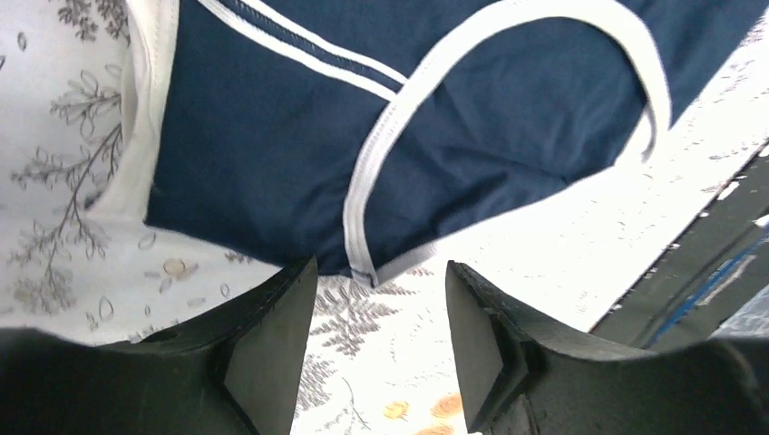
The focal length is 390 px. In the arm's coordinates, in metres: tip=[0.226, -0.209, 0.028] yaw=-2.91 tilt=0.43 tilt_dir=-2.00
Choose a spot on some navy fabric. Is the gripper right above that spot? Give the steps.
Navy fabric: pixel (521, 126)
Going straight down, the gripper lands at: (371, 248)
Offset right in the image: about 0.060 m
Offset up in the image: about 0.047 m
Image right, in the arm's axes = (cos(yaw), sin(yaw)) = (cos(-2.91), sin(-2.91)) = (-0.973, -0.230)
Image up, in the arm's axes = (-sin(yaw), cos(yaw)) = (0.230, -0.973)
Move = offset right * image right + offset up * image up = 0.060 * (-0.973, -0.230) + 0.047 * (0.230, -0.973) = (-0.048, -0.060) m
New position = tip + move = (0.226, -0.209) + (-0.048, -0.060) = (0.178, -0.269) m
Distance to move = sqrt((-0.048)^2 + (-0.060)^2) = 0.077 m
Lined up (within 0.02 m)? 0.077 >= 0.02, so no
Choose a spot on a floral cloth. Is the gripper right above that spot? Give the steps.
Floral cloth: pixel (105, 281)
Going straight down, the gripper lands at: (371, 248)
Offset right in the image: about -0.099 m
Offset up in the image: about 0.002 m
Image right, in the arm's axes = (cos(yaw), sin(yaw)) = (cos(-2.91), sin(-2.91)) = (-0.973, -0.230)
Image up, in the arm's axes = (-sin(yaw), cos(yaw)) = (0.230, -0.973)
Move = offset right * image right + offset up * image up = -0.099 * (-0.973, -0.230) + 0.002 * (0.230, -0.973) = (0.097, 0.021) m
New position = tip + move = (0.226, -0.209) + (0.097, 0.021) = (0.323, -0.188) m
Distance to move = sqrt(0.097^2 + 0.021^2) = 0.099 m
Lined up (within 0.02 m)? 0.099 >= 0.02, so no
